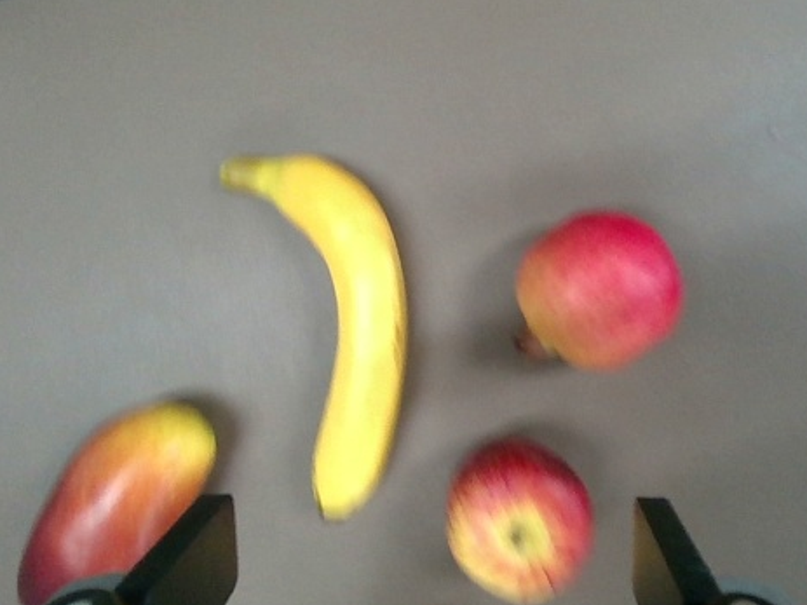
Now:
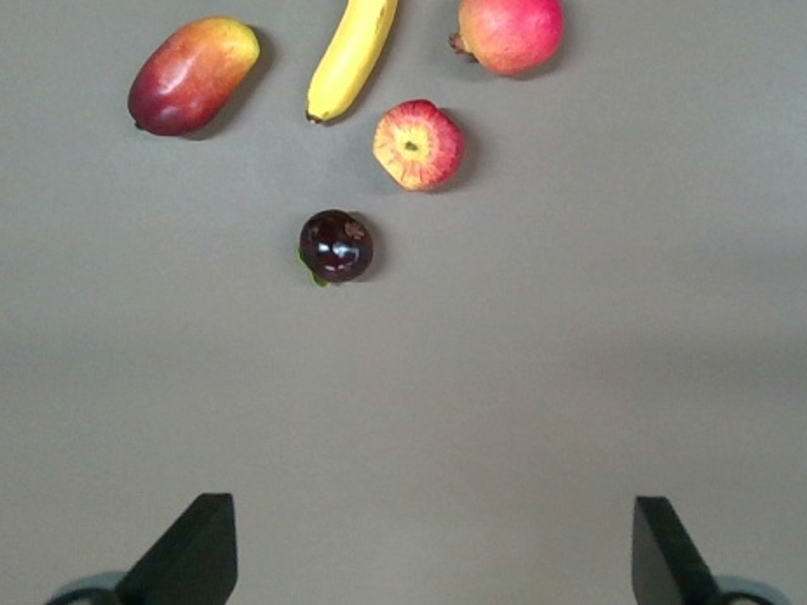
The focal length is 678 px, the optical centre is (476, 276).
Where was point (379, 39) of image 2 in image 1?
[401, 369]
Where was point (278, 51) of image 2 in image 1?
[239, 420]
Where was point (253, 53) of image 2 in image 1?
[207, 450]
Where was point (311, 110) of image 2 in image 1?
[325, 503]
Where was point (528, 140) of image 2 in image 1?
[654, 430]
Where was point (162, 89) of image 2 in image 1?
[74, 567]
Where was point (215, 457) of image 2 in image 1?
out of view
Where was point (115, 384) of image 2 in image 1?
out of view
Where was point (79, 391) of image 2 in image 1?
out of view
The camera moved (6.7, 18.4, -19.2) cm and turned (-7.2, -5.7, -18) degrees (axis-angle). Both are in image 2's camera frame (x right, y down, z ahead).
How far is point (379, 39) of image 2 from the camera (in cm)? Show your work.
Same point in image 1: (401, 369)
Lens distortion: small
Without the rotation = (401, 369) rotated by (7.2, 5.7, 18) degrees = (457, 267)
Shift in y = 267 - 39 = 228 px
Pixels from centre = 267 - 276 = -9 px
Depth = (focal length * move down - pixels from centre * move ahead) / shift = (678 * 18.4 - (-9) * (-19.2)) / 228 = (12475.2 - 172.8) / 228 = 12302.4 / 228 = 54.0 cm
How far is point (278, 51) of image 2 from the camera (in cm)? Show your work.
Same point in image 1: (239, 420)
Lens distortion: small
Without the rotation = (239, 420) rotated by (7.2, 5.7, 18) degrees = (296, 265)
Shift in y = 265 - 51 = 214 px
Pixels from centre = 265 - 276 = -11 px
Depth = (focal length * move down - pixels from centre * move ahead) / shift = (678 * 18.4 - (-11) * (-19.2)) / 214 = (12475.2 - 211.2) / 214 = 12264 / 214 = 57.3 cm
